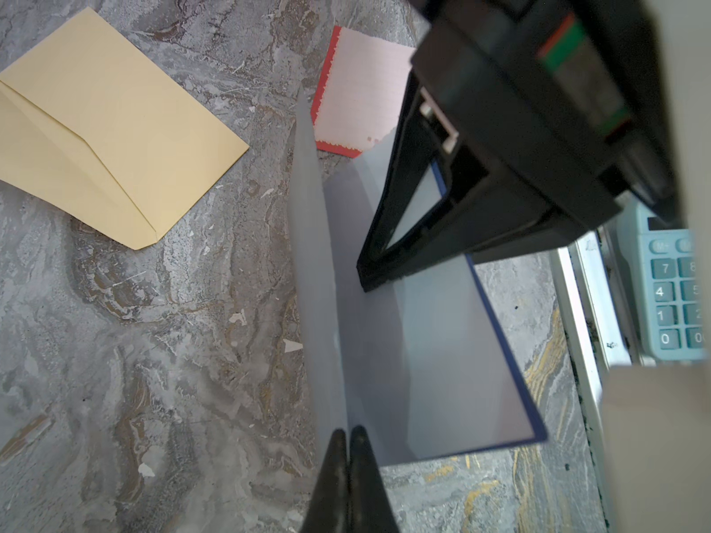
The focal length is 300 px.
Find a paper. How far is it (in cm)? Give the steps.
Location: (89, 130)
Endpoints: (36, 195), (152, 62)
Apparent size = √((152 − 36)² + (195 − 62)²) = 176 px
Real size ≈ 14.9 cm
Depth = focal length × real size / apparent size = 300 × 14.9 / 176 = 25.4 cm
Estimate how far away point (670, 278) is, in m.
0.230
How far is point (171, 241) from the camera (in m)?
0.248
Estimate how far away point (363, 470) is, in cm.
7.5
